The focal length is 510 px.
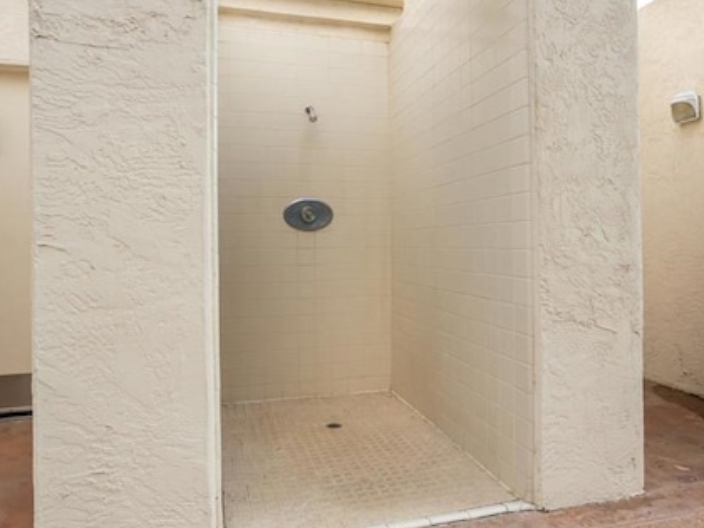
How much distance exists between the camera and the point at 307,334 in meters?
4.84

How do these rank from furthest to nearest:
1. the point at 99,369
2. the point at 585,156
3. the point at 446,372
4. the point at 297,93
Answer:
the point at 297,93 → the point at 446,372 → the point at 585,156 → the point at 99,369

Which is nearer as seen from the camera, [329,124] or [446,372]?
[446,372]

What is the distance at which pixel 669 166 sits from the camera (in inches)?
188

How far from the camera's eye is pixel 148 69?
2114mm

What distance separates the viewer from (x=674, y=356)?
4798 mm

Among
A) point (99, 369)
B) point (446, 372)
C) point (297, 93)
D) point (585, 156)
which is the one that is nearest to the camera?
point (99, 369)

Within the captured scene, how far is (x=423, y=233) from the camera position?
4.19 metres

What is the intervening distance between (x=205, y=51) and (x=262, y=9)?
2.67 meters

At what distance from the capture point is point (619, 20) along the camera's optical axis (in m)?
2.65

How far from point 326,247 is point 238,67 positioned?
1.80 metres

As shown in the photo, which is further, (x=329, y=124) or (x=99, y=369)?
(x=329, y=124)

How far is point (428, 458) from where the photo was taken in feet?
11.1

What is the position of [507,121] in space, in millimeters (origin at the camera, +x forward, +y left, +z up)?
(2839, -876, 806)

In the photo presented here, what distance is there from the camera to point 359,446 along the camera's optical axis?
363 cm

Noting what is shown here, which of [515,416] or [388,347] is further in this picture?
[388,347]

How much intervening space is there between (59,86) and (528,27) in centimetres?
222

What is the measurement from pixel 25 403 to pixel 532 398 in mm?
3979

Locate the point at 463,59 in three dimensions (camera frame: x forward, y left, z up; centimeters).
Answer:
(335, -75, 137)

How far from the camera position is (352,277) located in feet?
16.2

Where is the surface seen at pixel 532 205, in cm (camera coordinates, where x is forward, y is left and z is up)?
(262, -93, 31)

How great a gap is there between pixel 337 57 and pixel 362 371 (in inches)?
117

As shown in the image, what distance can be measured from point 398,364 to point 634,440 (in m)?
2.31
